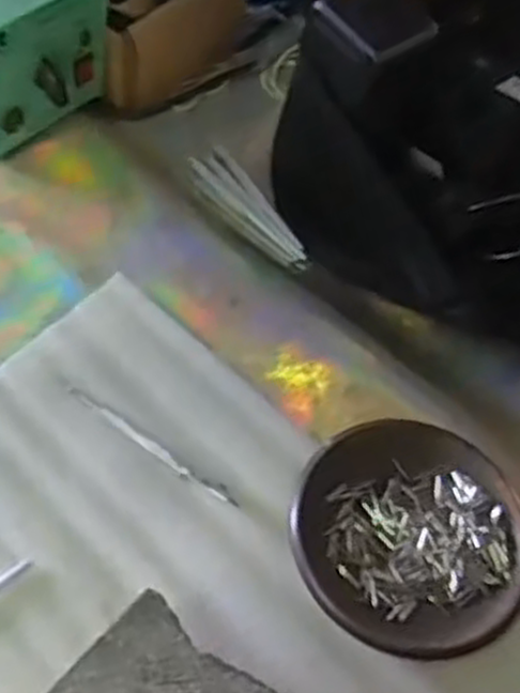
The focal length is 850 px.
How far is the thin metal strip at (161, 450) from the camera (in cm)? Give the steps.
Edge pixels: (68, 389), (238, 506)
Physical size: about 10.6 cm
Size in the image = sqrt((238 - 68)^2 + (506 - 389)^2) = 206 px
Distance from the camera = focal length * physical size / size in the image = 850 * 10.6 / 206 = 43.7 cm
